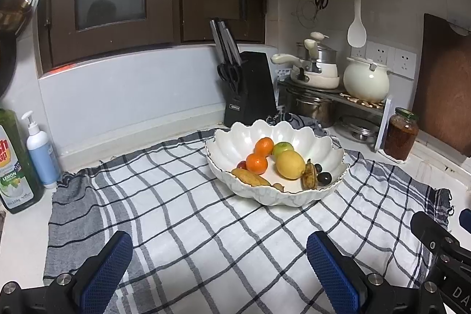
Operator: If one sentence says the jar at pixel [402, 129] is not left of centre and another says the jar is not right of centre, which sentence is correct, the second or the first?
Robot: The first
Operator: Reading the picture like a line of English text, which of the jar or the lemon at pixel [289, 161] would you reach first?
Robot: The lemon
